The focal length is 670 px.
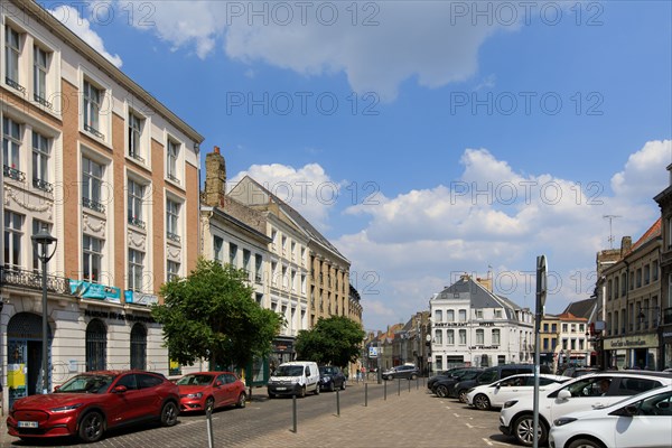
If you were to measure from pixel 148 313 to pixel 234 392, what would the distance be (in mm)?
8183

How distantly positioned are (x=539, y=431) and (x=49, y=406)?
10.4 metres

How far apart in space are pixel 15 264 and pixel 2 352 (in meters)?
2.93

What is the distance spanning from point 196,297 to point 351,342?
26569 mm

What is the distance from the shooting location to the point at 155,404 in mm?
17406

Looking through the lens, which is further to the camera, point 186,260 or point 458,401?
point 186,260

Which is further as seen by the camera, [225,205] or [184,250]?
[225,205]

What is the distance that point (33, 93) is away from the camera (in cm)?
2381

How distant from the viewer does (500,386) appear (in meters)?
23.3

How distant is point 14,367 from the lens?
72.1ft

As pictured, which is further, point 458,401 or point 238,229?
point 238,229

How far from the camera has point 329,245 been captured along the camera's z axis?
7356 cm

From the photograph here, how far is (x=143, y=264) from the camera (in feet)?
105

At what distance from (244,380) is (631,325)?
27790 millimetres

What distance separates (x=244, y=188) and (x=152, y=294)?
27.5 meters

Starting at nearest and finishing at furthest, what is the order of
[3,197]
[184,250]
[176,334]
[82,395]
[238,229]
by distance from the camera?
[82,395], [3,197], [176,334], [184,250], [238,229]

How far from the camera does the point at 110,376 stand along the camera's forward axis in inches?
647

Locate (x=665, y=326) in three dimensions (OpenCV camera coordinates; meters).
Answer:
(19.41, 6.03, 39.50)

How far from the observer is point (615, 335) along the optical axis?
52.2 metres

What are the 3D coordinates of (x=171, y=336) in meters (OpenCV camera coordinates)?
(-6.77, 4.64, 27.69)

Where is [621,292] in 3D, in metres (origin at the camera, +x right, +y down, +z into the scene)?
(21.97, 5.31, 51.72)

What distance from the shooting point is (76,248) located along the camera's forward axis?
25.9m

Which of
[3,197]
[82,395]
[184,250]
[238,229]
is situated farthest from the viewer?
[238,229]
